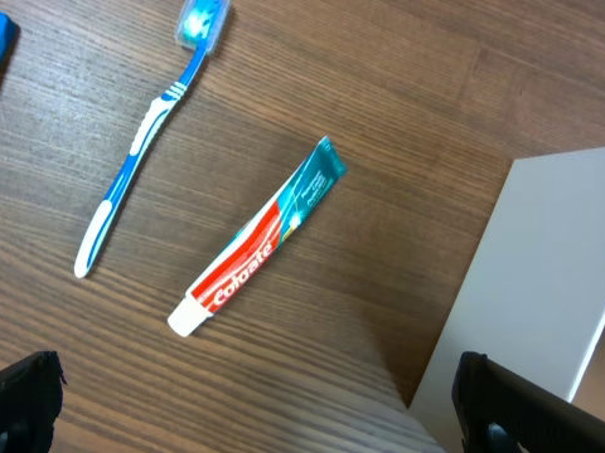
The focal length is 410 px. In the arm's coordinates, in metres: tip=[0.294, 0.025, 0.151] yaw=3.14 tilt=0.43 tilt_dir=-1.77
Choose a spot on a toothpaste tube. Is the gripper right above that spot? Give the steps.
Toothpaste tube: pixel (261, 237)
Where the gripper would land: (237, 276)
Error right in the image ≈ 0.014 m
Error up in the image ≈ 0.023 m
Image right, in the arm's axes = (cos(yaw), sin(yaw)) = (cos(3.14), sin(3.14)) = (-1.000, 0.002)
Image up, in the arm's axes = (-sin(yaw), cos(yaw)) = (-0.002, -1.000)
Move = error right × image right + error up × image up = 0.014 × (-1.000, 0.002) + 0.023 × (-0.002, -1.000) = (-0.014, -0.023) m
New position = tip + move = (0.294, 0.025) + (-0.014, -0.023) = (0.280, 0.002) m
Distance to move = √((-0.014)² + (-0.023)²) = 0.027 m
Lined up (within 0.02 m)? 0.027 ≥ 0.02, so no
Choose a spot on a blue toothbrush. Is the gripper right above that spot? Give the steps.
Blue toothbrush: pixel (202, 19)
Where the gripper would land: (237, 276)
Error right in the image ≈ -0.020 m
Error up in the image ≈ 0.148 m
Image right, in the arm's axes = (cos(yaw), sin(yaw)) = (cos(3.14), sin(3.14)) = (-1.000, 0.002)
Image up, in the arm's axes = (-sin(yaw), cos(yaw)) = (-0.002, -1.000)
Move = error right × image right + error up × image up = -0.020 × (-1.000, 0.002) + 0.148 × (-0.002, -1.000) = (0.020, -0.148) m
New position = tip + move = (0.294, 0.025) + (0.020, -0.148) = (0.314, -0.123) m
Distance to move = √(0.020² + (-0.148)²) = 0.149 m
Lined up (within 0.02 m)? 0.149 ≥ 0.02, so no
